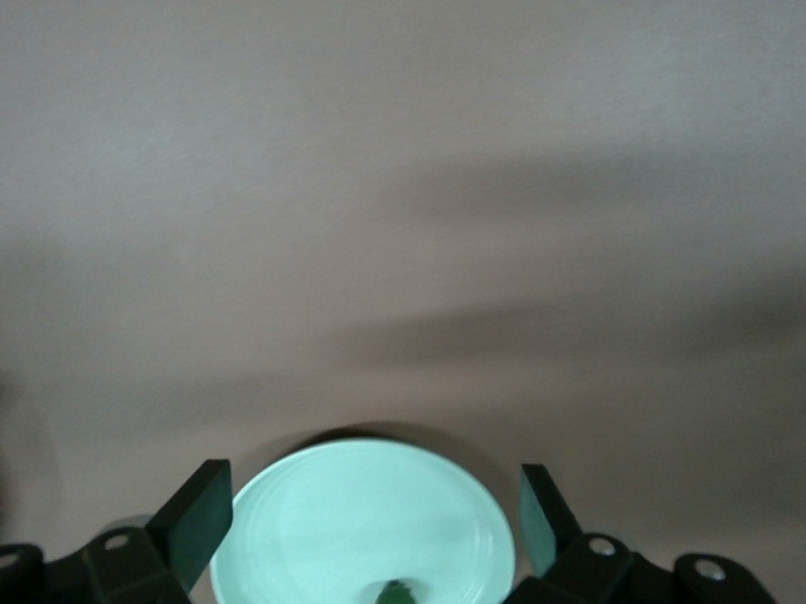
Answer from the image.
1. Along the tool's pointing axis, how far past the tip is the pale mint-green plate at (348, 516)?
0.162m.
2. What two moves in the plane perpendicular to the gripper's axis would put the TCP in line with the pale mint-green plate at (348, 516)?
0.030m left and 0.096m down.
